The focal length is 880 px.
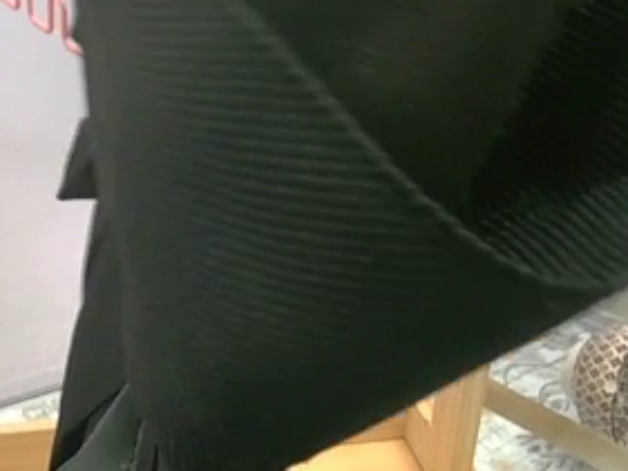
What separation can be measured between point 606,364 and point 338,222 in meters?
0.710

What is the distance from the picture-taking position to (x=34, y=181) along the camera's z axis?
79.6 cm

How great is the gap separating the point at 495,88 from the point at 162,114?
1.24 inches

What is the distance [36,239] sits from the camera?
817 millimetres

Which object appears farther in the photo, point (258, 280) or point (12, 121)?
point (12, 121)

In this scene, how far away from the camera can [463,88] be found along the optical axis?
0.281 ft

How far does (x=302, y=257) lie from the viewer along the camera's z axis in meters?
0.081

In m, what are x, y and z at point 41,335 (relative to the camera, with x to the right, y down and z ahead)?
(-0.275, 0.101, 0.854)

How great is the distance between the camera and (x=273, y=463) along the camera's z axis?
0.307 ft

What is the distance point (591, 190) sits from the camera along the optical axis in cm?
9.5

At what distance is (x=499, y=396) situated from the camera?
2.564 feet

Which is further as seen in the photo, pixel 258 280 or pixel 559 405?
pixel 559 405

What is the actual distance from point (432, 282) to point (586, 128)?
28 mm

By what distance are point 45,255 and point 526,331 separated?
31.19 inches

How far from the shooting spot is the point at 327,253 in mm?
80

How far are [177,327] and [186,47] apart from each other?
0.028 meters

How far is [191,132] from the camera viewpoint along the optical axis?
8.4 centimetres

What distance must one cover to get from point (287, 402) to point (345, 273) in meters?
0.016

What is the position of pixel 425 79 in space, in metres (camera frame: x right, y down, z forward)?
(0.010, -0.014, 0.085)

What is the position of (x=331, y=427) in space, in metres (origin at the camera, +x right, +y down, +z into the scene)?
(0.002, 0.020, 0.090)
